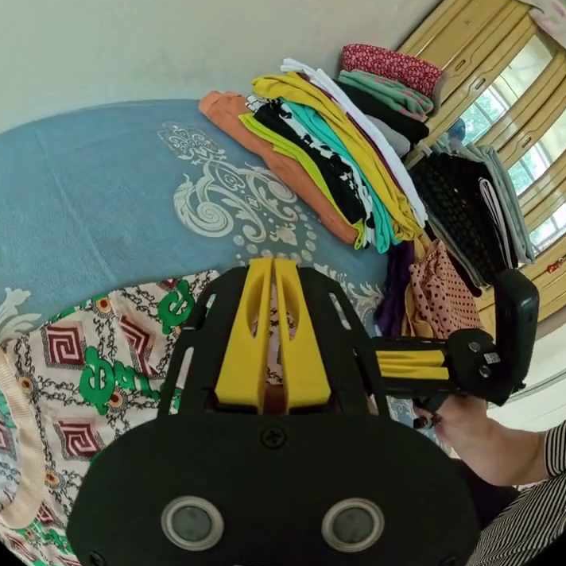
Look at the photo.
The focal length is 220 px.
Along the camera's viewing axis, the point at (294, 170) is 0.37 m out.
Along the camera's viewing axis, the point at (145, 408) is 0.15 m out.
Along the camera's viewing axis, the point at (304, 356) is 0.08 m out.
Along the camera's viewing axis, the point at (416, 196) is 0.32 m out.
